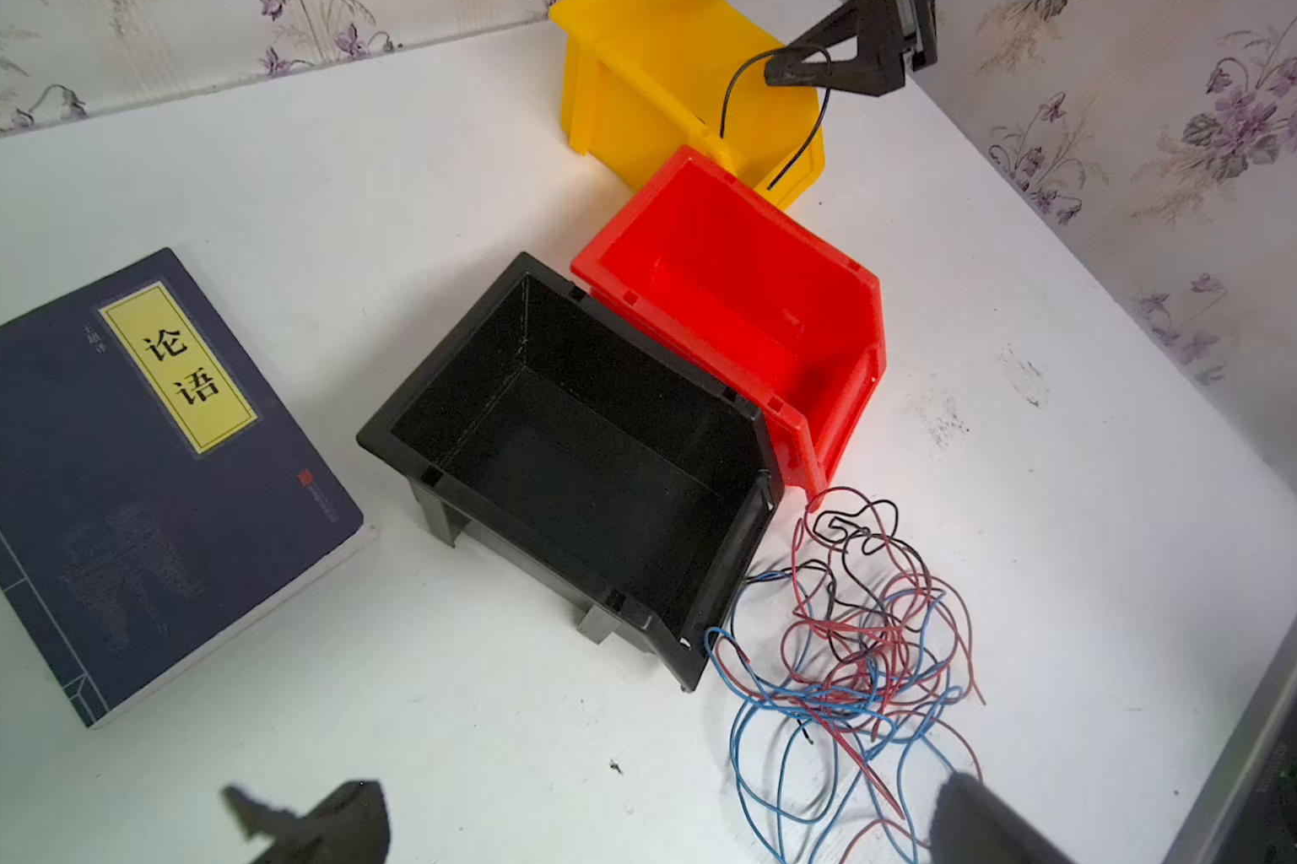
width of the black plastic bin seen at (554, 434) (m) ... 0.120
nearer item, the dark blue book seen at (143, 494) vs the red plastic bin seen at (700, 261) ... dark blue book
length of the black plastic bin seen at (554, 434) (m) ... 0.178
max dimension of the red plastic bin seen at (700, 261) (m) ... 0.181
